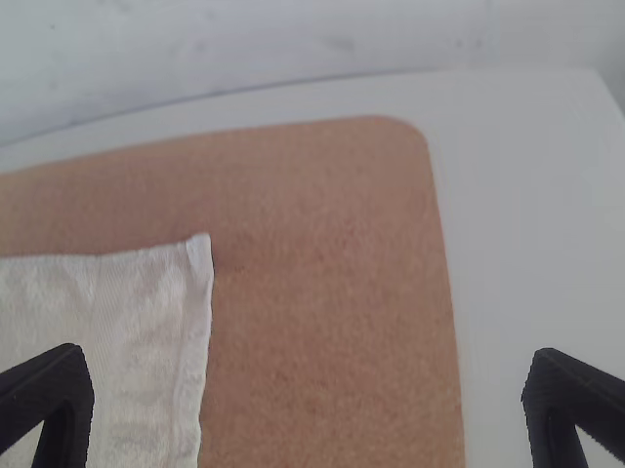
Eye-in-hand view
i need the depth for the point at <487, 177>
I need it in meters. ~0.356 m
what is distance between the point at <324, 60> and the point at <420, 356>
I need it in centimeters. ~57.3 cm
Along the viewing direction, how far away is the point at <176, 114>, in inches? ~17.8 in
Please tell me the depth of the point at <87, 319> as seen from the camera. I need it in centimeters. ~33.0 cm
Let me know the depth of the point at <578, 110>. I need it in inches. ~15.3 in
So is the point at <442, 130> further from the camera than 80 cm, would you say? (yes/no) No
